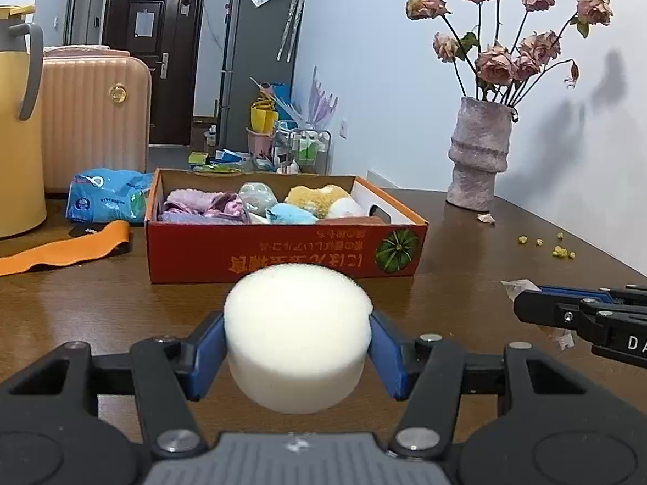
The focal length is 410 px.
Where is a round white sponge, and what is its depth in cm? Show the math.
Position in the image: (296, 337)
Edge pixels: (226, 339), (371, 339)
Apparent size = 371 - 226 = 145 px
Real size ≈ 4.6 cm
Distance = focal length · real size / apparent size = 410 · 4.6 / 145 = 13.0 cm
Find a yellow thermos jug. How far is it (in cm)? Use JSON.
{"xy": [0, 128], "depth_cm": 40.6}
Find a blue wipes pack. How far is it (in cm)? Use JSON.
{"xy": [107, 197], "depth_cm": 53.4}
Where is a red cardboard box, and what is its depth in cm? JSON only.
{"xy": [285, 252], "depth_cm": 43.5}
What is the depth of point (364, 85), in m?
1.90
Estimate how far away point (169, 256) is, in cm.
40.5
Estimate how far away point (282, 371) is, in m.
0.12
